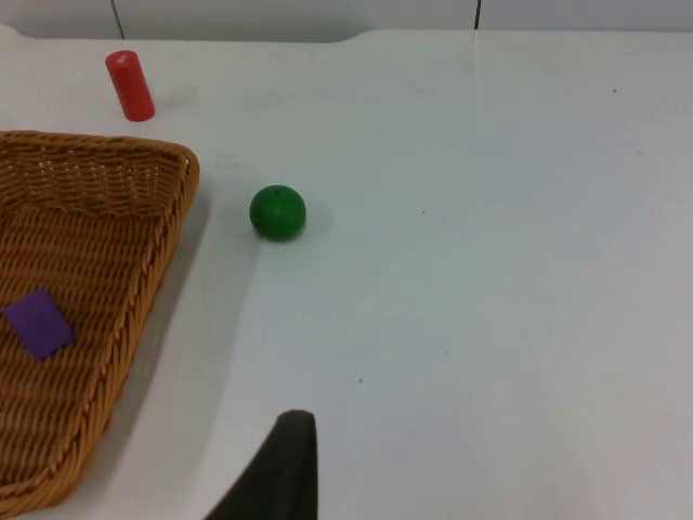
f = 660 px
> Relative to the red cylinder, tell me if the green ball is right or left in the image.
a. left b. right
b
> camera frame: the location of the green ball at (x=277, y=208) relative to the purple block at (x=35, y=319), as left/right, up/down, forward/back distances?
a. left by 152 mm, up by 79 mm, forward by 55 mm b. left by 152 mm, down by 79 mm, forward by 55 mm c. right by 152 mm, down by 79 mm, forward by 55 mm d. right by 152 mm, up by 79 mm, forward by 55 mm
d
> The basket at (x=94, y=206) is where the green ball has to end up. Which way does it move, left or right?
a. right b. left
b
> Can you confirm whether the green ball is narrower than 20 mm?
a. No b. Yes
a
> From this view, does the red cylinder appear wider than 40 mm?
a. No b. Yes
a
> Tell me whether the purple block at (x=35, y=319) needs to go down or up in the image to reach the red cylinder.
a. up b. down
a
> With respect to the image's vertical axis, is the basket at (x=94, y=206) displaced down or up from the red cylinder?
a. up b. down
b
